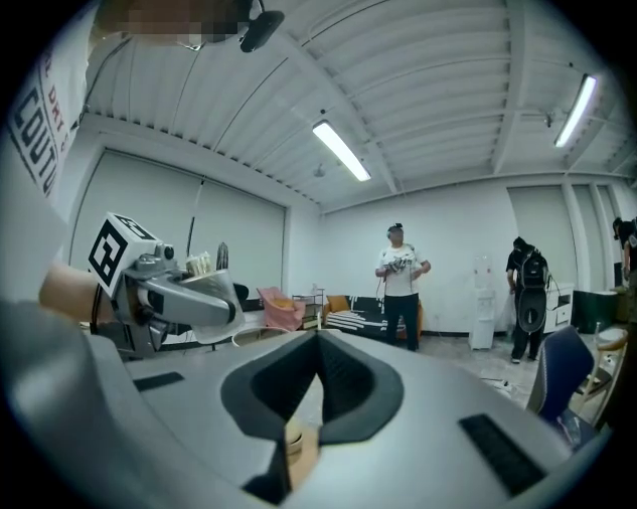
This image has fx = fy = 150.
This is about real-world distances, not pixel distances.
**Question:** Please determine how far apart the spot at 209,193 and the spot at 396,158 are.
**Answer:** 3.19 metres

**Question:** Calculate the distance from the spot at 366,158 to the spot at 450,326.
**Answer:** 3.25 metres

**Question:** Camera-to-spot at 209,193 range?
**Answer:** 2.16 metres

